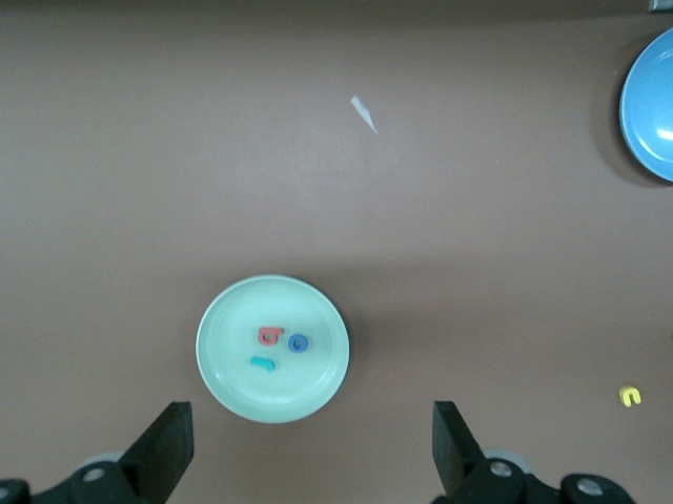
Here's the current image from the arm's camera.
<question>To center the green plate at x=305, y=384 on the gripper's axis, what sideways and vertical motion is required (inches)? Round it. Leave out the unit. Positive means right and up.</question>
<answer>-1, -6</answer>
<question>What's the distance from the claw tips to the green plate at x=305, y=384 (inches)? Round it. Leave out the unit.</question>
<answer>16</answer>
